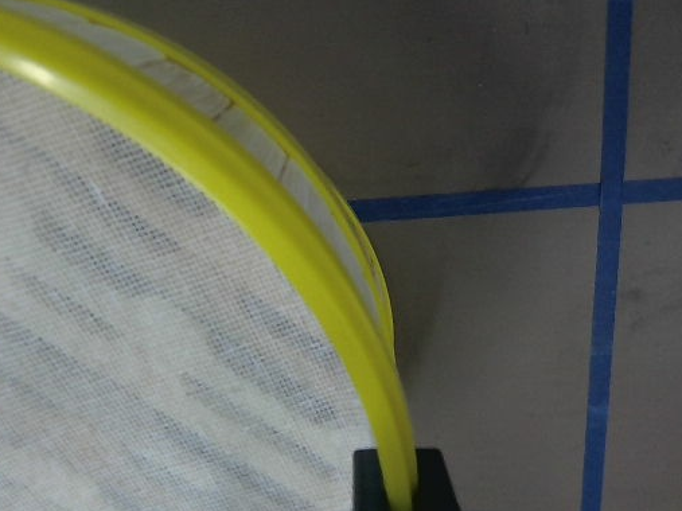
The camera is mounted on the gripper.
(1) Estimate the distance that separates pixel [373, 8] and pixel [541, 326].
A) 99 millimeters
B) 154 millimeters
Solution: B) 154 millimeters
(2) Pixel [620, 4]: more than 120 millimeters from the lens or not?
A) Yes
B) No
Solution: A) Yes
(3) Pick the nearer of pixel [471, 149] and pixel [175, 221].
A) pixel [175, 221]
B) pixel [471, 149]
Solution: A) pixel [175, 221]
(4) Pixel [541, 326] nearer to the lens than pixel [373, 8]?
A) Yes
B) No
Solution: B) No
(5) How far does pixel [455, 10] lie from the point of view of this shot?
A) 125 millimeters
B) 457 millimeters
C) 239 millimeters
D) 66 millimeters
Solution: C) 239 millimeters
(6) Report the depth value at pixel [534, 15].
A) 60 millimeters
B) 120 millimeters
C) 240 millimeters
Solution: C) 240 millimeters
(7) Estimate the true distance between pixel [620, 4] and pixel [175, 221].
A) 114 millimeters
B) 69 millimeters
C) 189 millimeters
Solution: C) 189 millimeters
